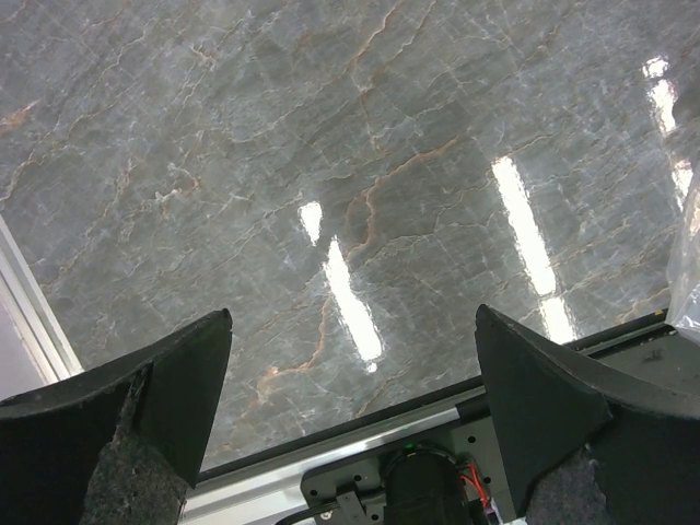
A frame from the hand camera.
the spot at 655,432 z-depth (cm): 5.9
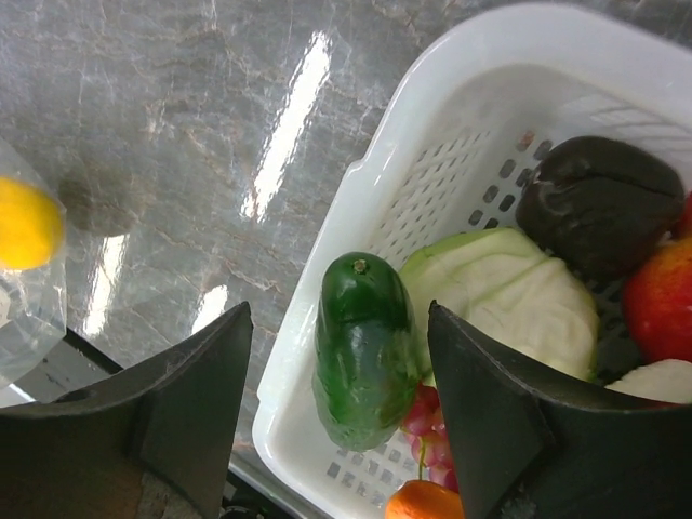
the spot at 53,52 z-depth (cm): 31.4
